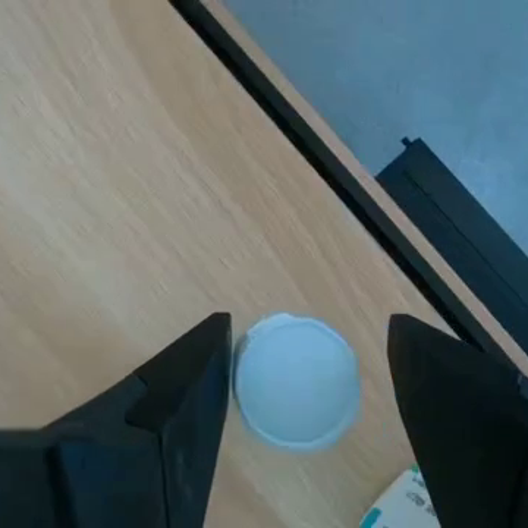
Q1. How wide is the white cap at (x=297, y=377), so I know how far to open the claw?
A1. 2.6 cm

